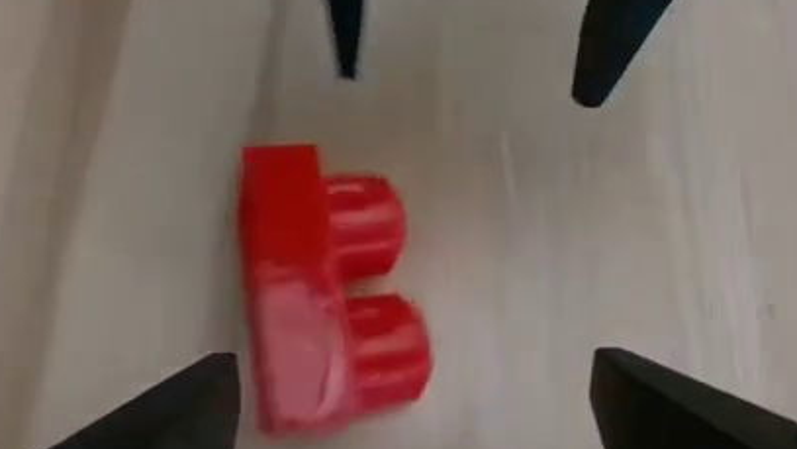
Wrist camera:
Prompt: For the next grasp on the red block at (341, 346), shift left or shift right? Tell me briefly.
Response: My answer: left.

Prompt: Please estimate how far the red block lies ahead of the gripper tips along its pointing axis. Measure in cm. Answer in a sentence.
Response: It's 2.3 centimeters.

